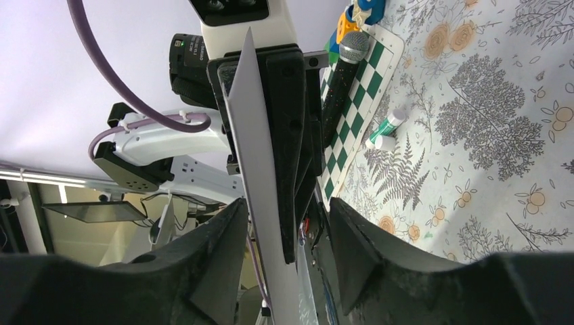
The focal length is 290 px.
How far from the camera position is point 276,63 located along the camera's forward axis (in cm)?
16.5

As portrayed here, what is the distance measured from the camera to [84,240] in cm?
309.2

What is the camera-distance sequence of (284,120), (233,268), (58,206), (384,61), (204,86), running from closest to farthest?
(233,268), (284,120), (204,86), (384,61), (58,206)

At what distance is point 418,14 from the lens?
379mm

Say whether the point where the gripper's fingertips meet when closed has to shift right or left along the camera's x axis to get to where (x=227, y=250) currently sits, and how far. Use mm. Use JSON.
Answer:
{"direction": "left", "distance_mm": 20}

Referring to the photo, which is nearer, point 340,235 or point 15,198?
point 340,235

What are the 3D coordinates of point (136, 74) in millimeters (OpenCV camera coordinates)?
(-404, -241, 764)

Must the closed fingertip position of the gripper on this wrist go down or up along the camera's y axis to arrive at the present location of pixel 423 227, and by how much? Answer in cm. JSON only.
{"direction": "down", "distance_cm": 4.8}

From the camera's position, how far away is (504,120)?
0.784 feet

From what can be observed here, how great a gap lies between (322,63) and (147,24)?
68.6 cm

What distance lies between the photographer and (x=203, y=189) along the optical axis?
1.730 ft

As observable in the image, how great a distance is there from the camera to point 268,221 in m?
0.153

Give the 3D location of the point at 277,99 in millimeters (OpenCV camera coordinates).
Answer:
(-7, -39, 170)

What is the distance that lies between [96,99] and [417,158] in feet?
2.744

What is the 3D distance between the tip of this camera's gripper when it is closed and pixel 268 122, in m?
0.049

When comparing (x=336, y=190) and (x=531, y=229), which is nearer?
(x=531, y=229)

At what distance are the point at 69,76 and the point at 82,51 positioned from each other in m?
0.085

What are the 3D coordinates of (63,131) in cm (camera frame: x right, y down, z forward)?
(-65.6, -10.1, 83.8)

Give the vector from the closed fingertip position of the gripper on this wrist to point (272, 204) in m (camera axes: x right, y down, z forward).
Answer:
(-0.009, 0.003, 0.013)

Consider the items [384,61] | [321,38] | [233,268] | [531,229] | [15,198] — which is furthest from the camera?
[15,198]

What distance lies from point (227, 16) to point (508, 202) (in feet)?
0.804

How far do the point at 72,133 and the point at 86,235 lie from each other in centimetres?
280.2

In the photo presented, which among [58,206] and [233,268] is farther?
[58,206]

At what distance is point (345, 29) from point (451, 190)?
39.7cm

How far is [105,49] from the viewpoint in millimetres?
721

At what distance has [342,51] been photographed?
500mm

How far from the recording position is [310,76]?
0.676ft
